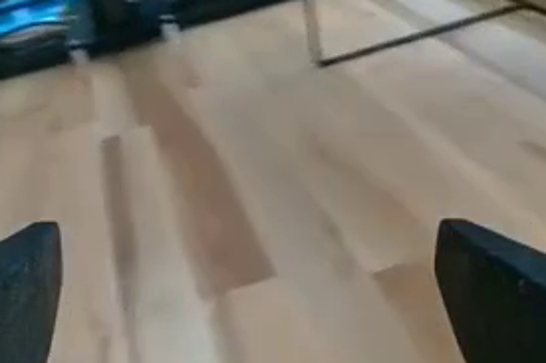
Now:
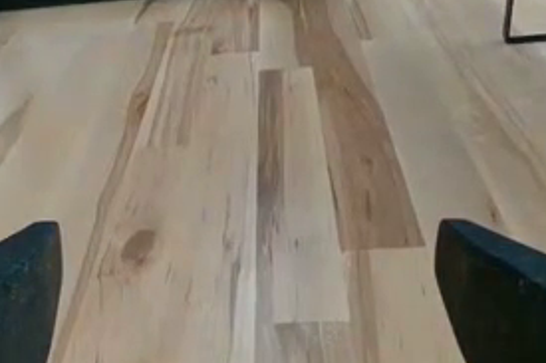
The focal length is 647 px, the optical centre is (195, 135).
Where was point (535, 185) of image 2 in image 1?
[361, 194]
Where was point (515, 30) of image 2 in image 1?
[325, 54]
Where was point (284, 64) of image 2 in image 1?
[123, 127]
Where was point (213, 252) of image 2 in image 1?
[80, 333]
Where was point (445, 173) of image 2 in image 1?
[284, 201]
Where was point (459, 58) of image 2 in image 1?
[280, 89]
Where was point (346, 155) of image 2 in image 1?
[193, 204]
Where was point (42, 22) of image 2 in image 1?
out of view
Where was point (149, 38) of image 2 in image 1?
out of view
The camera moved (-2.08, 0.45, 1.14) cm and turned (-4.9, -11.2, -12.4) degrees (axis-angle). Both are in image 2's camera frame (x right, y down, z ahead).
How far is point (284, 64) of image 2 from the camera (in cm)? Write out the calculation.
In image 1: (123, 127)
Lens distortion: small
Without the rotation = (123, 127) rotated by (4.9, 11.2, 12.4) degrees = (258, 70)
Parallax in x = 258 - 284 = -26 px
Pixels from centre = 258 - 195 = 63 px
Depth = (focal length × move right - pixels from centre × move ahead) / parallax = (647 × (-2.08) - 63 × 1.14) / (-26) = (-1345.76 - 71.82) / (-26) = -1417.58 / (-26) = 54.5 cm
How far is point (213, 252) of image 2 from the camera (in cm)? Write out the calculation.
In image 1: (80, 333)
Lens distortion: small
Without the rotation = (80, 333) rotated by (4.9, 11.2, 12.4) degrees = (176, 256)
Parallax in x = 176 - 213 = -37 px
Pixels from centre = 176 - 195 = -19 px
Depth = (focal length × move right - pixels from centre × move ahead) / parallax = (647 × (-2.08) - (-19) × 1.14) / (-37) = (-1345.76 - (-21.66)) / (-37) = -1324.1 / (-37) = 35.8 cm
